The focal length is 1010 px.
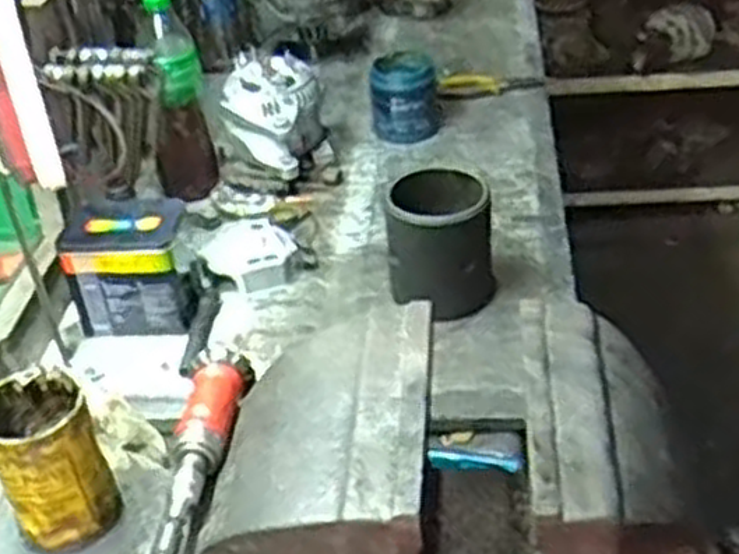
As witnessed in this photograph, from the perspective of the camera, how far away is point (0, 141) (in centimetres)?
90.9

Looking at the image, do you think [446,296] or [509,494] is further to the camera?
[446,296]

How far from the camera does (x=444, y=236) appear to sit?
1.06m

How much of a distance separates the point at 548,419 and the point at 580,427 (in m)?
0.02

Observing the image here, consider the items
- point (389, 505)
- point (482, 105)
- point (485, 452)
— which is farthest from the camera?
point (482, 105)

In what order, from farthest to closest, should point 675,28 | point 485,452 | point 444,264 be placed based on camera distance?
1. point 675,28
2. point 444,264
3. point 485,452

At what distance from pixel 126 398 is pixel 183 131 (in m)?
0.39

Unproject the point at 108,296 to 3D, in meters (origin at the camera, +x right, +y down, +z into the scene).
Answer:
(-0.281, 0.021, 1.083)

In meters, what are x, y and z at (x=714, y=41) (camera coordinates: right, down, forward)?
(0.863, -0.591, 2.529)

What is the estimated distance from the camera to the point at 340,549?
23.94 inches

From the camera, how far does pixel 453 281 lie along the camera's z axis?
3.570 feet

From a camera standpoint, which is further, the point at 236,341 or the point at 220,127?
the point at 220,127

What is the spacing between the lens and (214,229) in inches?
49.67

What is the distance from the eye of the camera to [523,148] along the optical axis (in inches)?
54.53

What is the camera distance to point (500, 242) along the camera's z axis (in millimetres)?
1200

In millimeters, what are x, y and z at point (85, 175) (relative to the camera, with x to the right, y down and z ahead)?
(-325, -117, 1152)

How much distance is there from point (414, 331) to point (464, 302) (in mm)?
401

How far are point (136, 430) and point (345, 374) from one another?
40.0 cm

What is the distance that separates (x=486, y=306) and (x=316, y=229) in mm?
250

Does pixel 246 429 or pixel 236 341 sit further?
pixel 236 341

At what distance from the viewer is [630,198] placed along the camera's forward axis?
273.2cm

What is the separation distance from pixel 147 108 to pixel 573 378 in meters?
0.63

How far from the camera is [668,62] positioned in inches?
101.41
